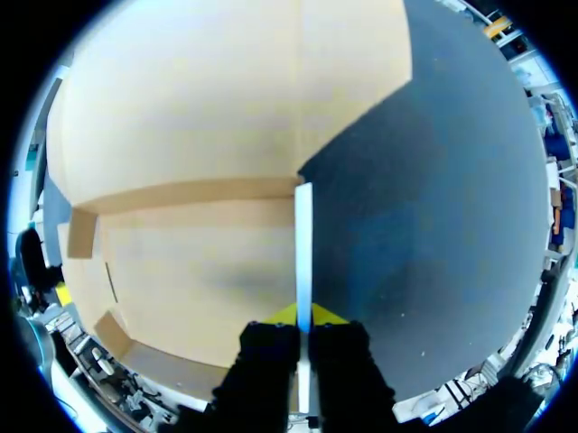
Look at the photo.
Let me know the depth of point (291, 82).
A) 3.6 inches B) 1.8 inches
A

I'd like the distance from the camera to point (206, 343).
A) 2.9 inches B) 4.6 inches
B

Please determine whether point (440, 353) is closer to the camera than point (170, 206).
A) Yes B) No
B

Along the viewing direction, how far away is point (219, 80)?
A) 5.1 inches B) 7.3 inches C) 3.5 inches D) 10.6 inches
C

How far does the camera sit from point (312, 177)?
A) 4.0 inches B) 1.8 inches
A

